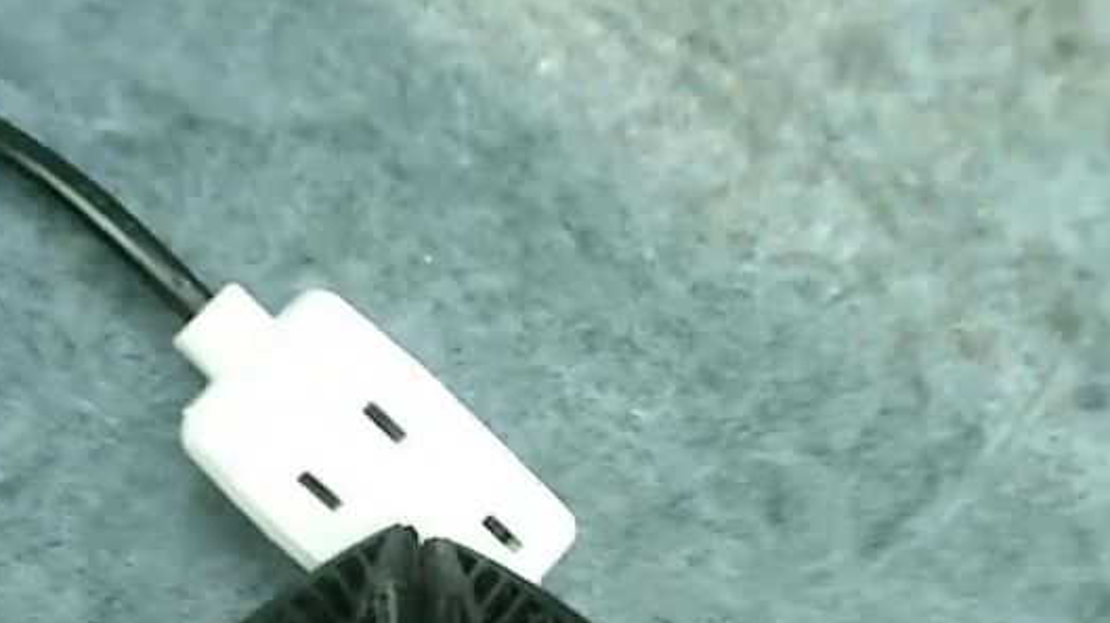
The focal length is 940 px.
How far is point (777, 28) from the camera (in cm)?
12.1
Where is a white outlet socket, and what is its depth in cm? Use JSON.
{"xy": [349, 428], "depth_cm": 12.6}
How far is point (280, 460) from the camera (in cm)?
12.6
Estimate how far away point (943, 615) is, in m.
0.153
